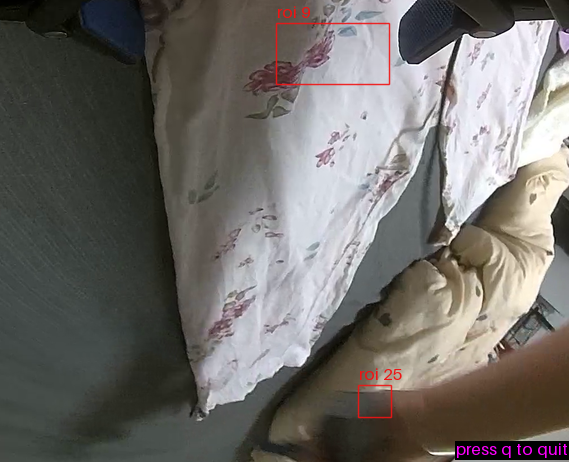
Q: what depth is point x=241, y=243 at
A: approximately 11.9 in
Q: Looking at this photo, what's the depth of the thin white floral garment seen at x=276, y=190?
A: approximately 11.2 in
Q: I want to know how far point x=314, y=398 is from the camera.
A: approximately 29.1 in
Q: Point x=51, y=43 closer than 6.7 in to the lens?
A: yes
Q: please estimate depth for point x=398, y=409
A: approximately 11.3 in
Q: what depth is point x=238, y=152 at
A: approximately 9.2 in
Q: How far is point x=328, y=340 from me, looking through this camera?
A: approximately 27.1 in
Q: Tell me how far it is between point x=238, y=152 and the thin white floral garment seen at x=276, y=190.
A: approximately 2.2 in
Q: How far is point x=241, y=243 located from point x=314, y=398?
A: approximately 21.2 in
